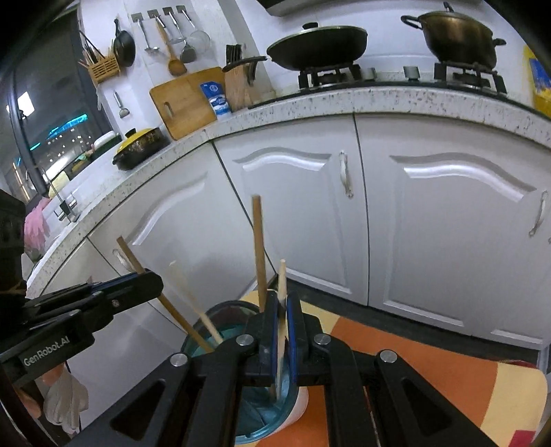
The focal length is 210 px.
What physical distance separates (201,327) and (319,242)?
519 millimetres

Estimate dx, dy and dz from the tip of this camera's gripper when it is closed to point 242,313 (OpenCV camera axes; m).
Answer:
(-0.031, 0.023, 0.046)

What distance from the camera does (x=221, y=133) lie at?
0.519 metres

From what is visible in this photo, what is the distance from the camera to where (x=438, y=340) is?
532 millimetres

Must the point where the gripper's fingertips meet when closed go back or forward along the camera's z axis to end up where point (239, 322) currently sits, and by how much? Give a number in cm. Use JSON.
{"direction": "forward", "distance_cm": 5.5}

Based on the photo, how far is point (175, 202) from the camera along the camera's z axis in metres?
0.561

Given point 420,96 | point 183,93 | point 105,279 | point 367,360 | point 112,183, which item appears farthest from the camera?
point 112,183

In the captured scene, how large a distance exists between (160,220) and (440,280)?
0.786 metres

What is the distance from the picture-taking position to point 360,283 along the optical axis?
67.2 centimetres

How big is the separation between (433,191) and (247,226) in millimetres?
645

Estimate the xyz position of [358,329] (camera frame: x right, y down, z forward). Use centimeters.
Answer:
(11.1, 11.7, 26.1)

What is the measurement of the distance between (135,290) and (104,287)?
0.022 m

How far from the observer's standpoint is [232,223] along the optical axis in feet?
2.468

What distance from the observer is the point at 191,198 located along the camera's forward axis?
60.0 centimetres

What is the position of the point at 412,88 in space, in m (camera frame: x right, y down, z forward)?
(0.204, -0.235, 0.205)

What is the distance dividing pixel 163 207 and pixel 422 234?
66.9 cm

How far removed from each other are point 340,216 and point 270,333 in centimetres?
48.1

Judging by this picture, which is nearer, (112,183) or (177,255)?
(177,255)

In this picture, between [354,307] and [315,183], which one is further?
[354,307]

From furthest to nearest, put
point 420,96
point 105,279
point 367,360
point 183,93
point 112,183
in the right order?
1. point 112,183
2. point 183,93
3. point 105,279
4. point 420,96
5. point 367,360

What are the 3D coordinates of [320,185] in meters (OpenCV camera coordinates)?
(0.103, -0.141, 0.492)

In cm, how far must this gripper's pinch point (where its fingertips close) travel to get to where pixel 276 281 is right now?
88.5

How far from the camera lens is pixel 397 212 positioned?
0.409 metres

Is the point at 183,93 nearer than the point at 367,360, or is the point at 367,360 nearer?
the point at 367,360

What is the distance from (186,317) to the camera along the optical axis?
2.184 ft

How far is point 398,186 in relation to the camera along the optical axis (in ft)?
1.202

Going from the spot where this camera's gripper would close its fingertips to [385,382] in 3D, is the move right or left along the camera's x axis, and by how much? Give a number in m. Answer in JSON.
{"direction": "right", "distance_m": 0.034}
